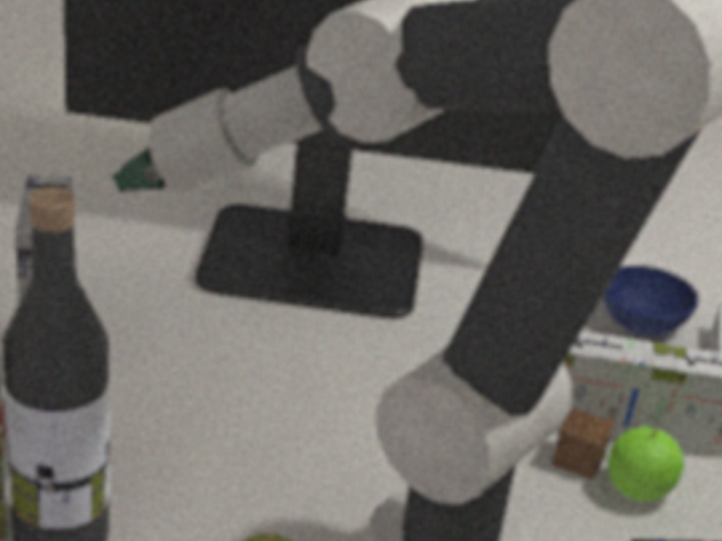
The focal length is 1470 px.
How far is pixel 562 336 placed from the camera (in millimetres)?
966

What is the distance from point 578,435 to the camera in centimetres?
124.7

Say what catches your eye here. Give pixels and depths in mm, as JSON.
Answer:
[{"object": "box", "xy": [664, 389], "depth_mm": 1277}, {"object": "cube", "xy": [581, 443], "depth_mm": 1246}]

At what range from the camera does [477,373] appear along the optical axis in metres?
0.994

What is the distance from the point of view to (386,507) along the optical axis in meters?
1.148

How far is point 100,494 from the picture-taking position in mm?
1089

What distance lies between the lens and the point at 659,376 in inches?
50.03
